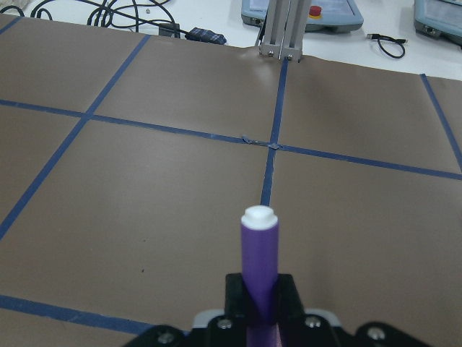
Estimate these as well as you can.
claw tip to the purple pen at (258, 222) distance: 46 mm.
